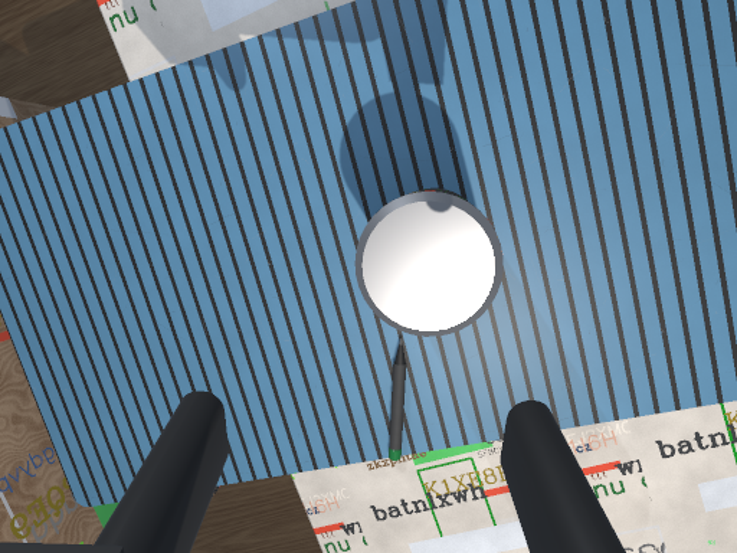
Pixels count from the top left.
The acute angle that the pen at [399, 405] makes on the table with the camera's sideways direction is 88 deg.
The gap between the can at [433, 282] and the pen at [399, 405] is 4.2cm.
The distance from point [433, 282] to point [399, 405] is 16.2cm.
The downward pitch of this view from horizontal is 76 deg.
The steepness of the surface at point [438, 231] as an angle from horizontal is 0 deg.
